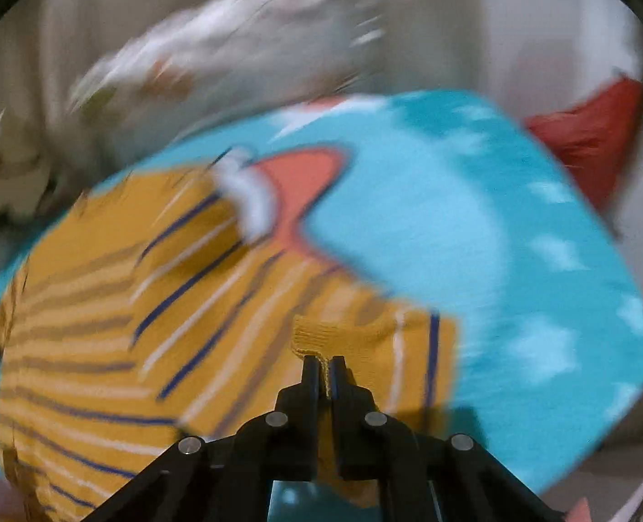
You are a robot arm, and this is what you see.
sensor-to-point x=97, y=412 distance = 12.1 cm
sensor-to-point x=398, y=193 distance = 21.3 cm
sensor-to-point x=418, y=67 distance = 34.8 cm
